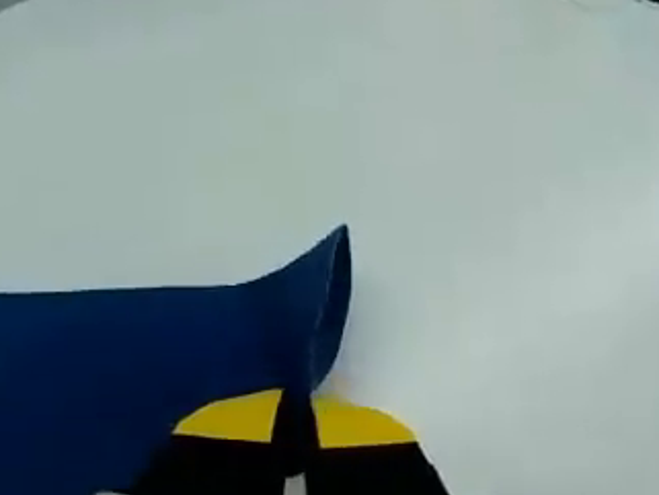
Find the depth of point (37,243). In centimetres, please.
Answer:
19.2 centimetres
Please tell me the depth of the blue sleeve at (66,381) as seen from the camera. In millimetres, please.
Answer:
136 millimetres
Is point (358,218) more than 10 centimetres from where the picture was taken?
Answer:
Yes
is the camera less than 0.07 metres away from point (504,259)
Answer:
No
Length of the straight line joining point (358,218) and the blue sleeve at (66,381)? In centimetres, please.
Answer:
14.3 centimetres
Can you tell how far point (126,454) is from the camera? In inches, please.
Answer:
4.8 inches
